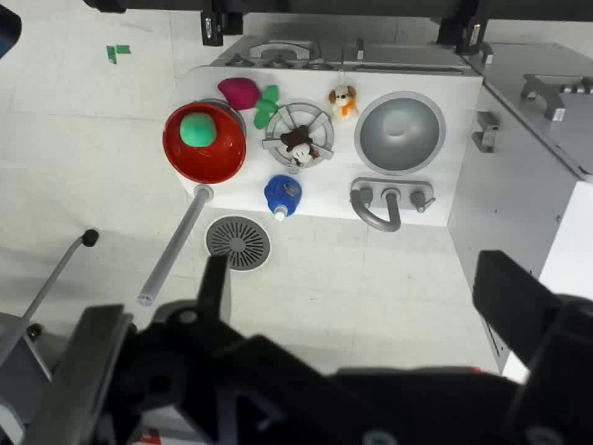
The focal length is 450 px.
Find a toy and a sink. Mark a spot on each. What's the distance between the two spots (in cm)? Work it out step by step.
Toy: pixel (297, 138), depth ≈ 86.4 cm
Sink: pixel (399, 136), depth ≈ 86.5 cm
Difference across the image ≈ 19.6 cm
Depth difference = 86.5 - 86.4 = 0.1 cm
Distance = sqrt(difference across the image^2 + depth difference^2) = sqrt(19.6^2 + 0.1^2) = 19.6 cm
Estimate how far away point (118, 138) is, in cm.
148.9
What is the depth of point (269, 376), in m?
0.09
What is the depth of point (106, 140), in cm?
150.2
